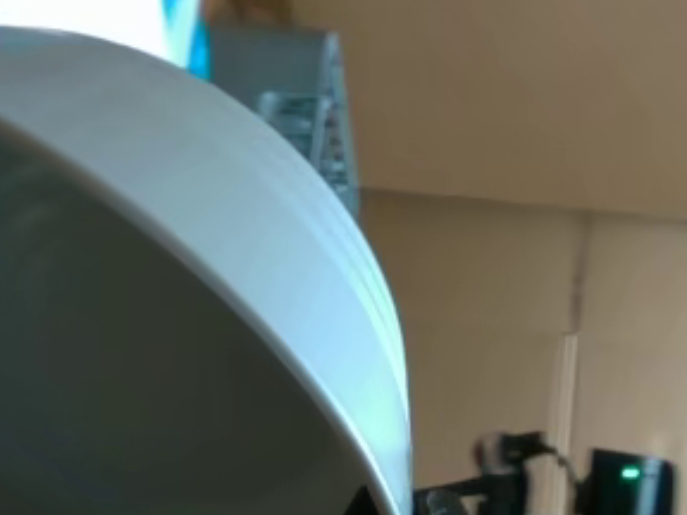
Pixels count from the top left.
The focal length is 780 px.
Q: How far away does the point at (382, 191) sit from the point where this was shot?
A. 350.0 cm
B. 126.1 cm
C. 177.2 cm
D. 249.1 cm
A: B
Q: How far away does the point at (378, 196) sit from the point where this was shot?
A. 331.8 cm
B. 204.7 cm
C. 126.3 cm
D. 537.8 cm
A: C
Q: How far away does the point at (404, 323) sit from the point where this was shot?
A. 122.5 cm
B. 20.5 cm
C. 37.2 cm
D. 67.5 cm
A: A
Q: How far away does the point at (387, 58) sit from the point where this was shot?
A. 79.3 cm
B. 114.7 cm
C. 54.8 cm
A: A
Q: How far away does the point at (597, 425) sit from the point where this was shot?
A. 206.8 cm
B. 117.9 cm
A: B
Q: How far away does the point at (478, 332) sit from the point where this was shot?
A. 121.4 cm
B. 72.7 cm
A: A
